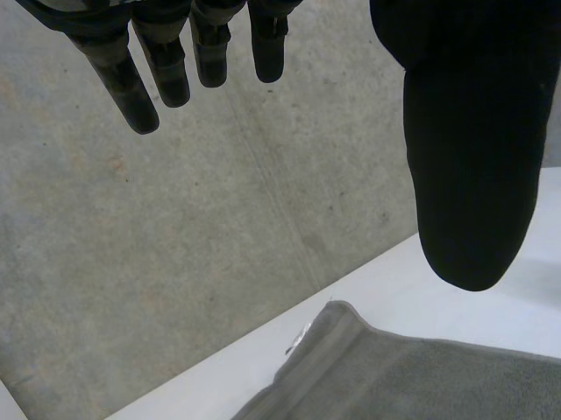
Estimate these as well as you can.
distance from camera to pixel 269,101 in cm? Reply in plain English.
Depth: 69.4 centimetres.
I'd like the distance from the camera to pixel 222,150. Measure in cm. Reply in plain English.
Its depth is about 66.9 centimetres.
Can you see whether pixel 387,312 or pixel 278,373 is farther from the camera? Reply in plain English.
I'd go with pixel 387,312.
